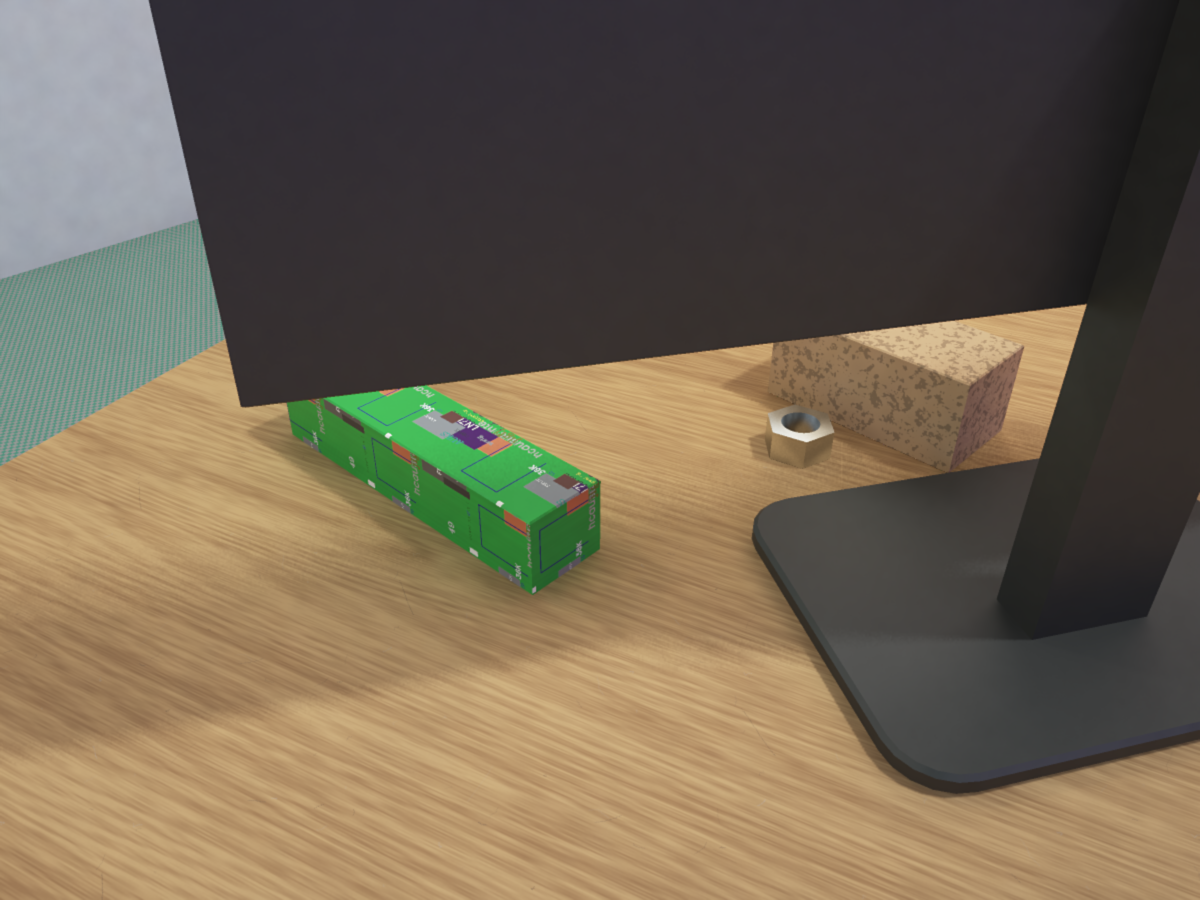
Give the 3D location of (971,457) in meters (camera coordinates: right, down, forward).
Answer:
(0.197, 0.004, 0.532)

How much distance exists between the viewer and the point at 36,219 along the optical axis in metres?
2.768

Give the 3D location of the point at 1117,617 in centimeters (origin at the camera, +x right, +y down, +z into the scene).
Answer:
(21.3, 6.9, 41.2)

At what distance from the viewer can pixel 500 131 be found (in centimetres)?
26.5

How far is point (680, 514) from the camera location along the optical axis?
0.489 m

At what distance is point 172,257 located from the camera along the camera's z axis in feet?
9.466

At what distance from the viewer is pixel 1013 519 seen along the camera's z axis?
1.547ft

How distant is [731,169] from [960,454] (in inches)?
11.33

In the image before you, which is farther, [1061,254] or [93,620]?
[93,620]

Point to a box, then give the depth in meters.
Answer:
(461, 478), 0.443 meters

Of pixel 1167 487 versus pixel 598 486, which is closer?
pixel 1167 487

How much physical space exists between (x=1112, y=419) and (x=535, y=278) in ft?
0.683

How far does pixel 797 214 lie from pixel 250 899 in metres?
0.276

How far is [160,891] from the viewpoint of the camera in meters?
0.323

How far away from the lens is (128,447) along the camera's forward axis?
0.534 meters

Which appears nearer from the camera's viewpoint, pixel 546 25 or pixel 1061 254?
pixel 546 25

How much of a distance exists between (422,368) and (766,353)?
1.201 ft

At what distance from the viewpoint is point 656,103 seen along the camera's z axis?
0.272 m
